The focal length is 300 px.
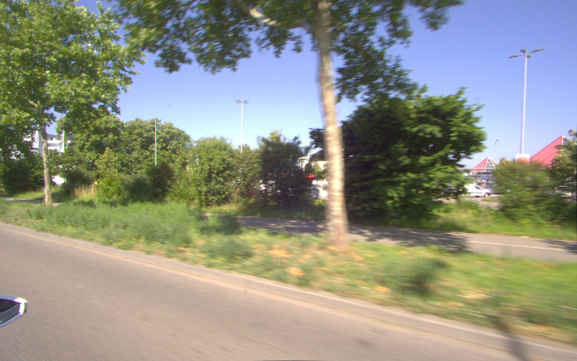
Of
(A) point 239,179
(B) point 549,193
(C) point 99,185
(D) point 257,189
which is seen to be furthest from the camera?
(C) point 99,185

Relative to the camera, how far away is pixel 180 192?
64.4 feet

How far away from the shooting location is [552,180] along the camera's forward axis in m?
9.52

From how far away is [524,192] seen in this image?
9.65 meters

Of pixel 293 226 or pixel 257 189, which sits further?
pixel 257 189

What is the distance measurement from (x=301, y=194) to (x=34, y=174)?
3938 centimetres

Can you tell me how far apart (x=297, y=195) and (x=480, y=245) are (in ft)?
29.6

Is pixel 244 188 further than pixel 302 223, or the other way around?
pixel 244 188

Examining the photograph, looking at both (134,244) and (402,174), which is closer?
(134,244)

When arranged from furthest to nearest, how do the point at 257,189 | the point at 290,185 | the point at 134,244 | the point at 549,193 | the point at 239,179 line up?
the point at 239,179
the point at 257,189
the point at 290,185
the point at 549,193
the point at 134,244

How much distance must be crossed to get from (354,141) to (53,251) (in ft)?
35.1

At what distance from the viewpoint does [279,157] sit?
49.4ft

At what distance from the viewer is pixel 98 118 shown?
668 inches

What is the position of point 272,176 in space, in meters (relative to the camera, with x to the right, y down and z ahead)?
(-0.87, -0.48, 15.31)

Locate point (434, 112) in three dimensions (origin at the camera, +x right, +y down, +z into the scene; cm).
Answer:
(496, -239, 1005)

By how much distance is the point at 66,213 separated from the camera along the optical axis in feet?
32.2

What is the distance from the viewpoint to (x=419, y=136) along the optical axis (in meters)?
11.0

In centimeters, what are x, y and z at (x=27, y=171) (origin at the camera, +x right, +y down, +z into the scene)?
(-3324, -180, 3748)

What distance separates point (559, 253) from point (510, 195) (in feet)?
13.1

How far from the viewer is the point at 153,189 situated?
858 inches

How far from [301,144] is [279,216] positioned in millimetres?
4029

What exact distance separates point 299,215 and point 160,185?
12.8 meters

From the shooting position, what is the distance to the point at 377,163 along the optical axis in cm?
1095
